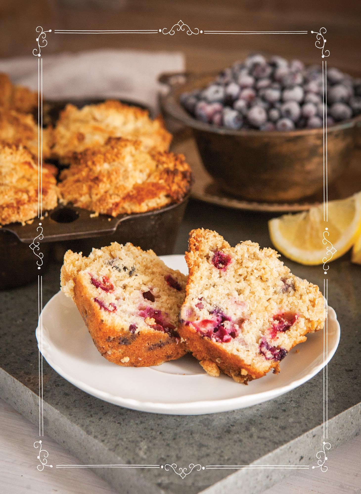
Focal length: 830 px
To grasp the muffin cut in half at (243, 307), the gripper must open about 7.6 centimeters.
The length of the white ceramic plate is about 13.9 centimeters.
End to end, the browned muffin crust at (124, 178) spans about 8.2 centimeters.
From the camera's viewpoint, the closer of the white ceramic plate and the browned muffin crust at (124, 178) is the white ceramic plate.
From the lens, the muffin cut in half at (243, 307) is about 42.7 centimeters away.
Measured in 3D, the distance from the muffin cut in half at (243, 307) to the white ceramic plate at (169, 376) is 5.2 centimeters.
